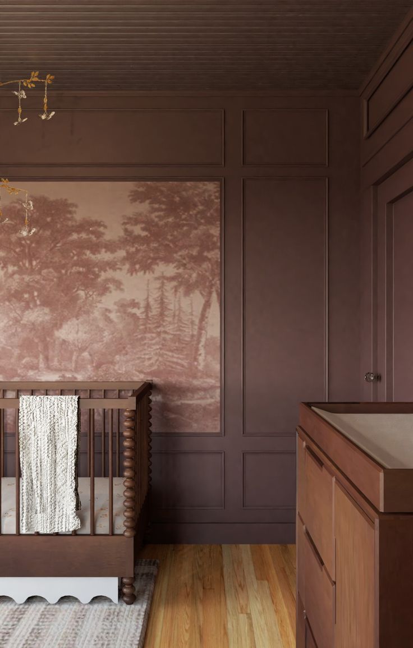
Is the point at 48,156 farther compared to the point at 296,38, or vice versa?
the point at 48,156

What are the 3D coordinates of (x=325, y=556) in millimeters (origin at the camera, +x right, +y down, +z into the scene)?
(296, 581, 1229)

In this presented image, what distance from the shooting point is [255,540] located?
287 cm

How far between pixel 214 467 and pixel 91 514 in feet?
3.16

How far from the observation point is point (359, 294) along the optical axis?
2.88m

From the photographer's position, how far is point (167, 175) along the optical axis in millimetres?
2889

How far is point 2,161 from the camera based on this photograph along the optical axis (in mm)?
2898

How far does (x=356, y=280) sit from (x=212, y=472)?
1409 millimetres

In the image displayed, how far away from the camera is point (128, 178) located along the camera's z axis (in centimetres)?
290

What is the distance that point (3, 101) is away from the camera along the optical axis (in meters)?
2.88

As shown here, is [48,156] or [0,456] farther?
[48,156]

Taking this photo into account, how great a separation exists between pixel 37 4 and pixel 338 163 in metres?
1.74

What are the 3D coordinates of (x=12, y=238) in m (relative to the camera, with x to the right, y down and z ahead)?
(-1.14, -0.51, 2.90)

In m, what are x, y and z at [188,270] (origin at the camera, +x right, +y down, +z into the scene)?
(-0.11, -0.32, 2.89)

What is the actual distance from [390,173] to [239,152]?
0.88 meters

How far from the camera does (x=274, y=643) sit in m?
1.91

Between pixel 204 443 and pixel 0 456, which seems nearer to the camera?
pixel 0 456

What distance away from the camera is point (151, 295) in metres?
2.89

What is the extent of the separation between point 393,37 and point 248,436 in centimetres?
218

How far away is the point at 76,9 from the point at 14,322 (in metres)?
1.65

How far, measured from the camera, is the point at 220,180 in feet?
9.50
